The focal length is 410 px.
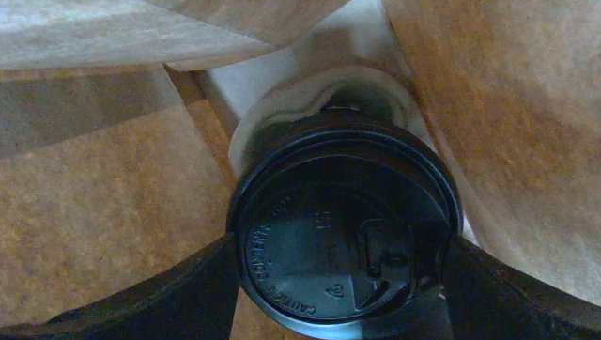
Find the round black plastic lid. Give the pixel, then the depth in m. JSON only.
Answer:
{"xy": [345, 230], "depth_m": 0.135}

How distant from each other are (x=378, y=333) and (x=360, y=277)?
0.024 meters

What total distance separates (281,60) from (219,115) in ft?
0.161

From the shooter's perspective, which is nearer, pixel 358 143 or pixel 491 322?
pixel 491 322

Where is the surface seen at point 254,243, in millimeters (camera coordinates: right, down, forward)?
(-15, 25, 138)

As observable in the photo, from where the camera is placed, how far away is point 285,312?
145 mm

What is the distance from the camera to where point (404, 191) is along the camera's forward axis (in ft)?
0.425

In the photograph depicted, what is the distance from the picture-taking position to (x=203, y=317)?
0.356ft

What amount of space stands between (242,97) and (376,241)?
5.65 inches

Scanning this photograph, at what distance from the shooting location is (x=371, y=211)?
0.132 m

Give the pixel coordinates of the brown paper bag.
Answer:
[551, 150]

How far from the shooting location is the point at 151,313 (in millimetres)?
83

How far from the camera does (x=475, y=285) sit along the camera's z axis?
0.338 feet

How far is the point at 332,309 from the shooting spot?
0.467 feet

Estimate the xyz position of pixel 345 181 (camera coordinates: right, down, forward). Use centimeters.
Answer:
(1.5, 0.4, 13.2)

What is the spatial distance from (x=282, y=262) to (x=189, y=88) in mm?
136

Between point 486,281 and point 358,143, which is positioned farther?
point 358,143

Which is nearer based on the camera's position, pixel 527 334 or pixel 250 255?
pixel 527 334

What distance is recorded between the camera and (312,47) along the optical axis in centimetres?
23.6
